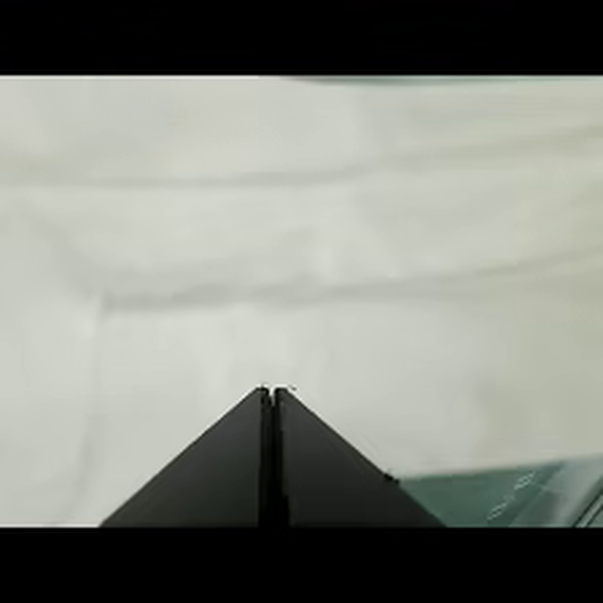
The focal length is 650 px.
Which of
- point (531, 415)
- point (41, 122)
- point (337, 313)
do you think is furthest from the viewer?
point (531, 415)

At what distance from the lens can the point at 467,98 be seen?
38.8 centimetres

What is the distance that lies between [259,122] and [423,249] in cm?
13.0

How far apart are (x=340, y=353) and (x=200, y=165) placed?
122mm

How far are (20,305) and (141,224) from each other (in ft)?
0.189

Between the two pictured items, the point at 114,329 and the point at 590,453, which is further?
the point at 590,453

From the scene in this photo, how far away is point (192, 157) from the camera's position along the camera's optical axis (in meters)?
0.275

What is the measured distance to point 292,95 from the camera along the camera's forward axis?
30.6 cm

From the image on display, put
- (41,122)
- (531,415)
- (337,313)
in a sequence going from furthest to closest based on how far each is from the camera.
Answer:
(531,415), (337,313), (41,122)

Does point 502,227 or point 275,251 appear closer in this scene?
point 275,251

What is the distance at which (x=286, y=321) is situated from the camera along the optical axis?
12.29 inches

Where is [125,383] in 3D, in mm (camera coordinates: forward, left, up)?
(261, 63, -29)

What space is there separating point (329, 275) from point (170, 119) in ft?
0.364

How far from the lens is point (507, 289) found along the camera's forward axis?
0.429 metres

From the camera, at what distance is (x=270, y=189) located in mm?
302

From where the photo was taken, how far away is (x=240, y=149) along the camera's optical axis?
0.290 metres

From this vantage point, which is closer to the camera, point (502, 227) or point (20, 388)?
point (20, 388)

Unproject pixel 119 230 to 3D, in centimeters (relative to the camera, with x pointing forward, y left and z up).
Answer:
(25.6, 6.4, 3.3)

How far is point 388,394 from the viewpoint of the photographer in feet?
1.187

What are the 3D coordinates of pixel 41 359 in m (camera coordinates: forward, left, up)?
(0.240, 0.089, -0.018)

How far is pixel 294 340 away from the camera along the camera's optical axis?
316mm

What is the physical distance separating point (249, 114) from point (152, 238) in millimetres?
75

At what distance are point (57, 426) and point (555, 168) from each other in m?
0.378
